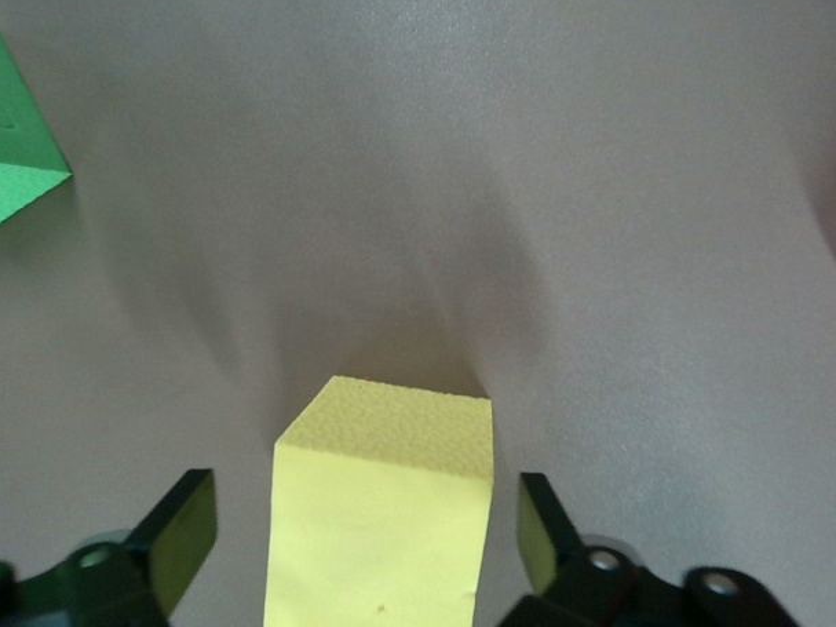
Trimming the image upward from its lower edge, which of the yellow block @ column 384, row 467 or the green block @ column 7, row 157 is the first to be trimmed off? The yellow block.
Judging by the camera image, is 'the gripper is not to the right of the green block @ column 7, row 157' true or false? False.
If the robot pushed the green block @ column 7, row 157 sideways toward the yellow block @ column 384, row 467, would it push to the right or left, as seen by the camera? Right.
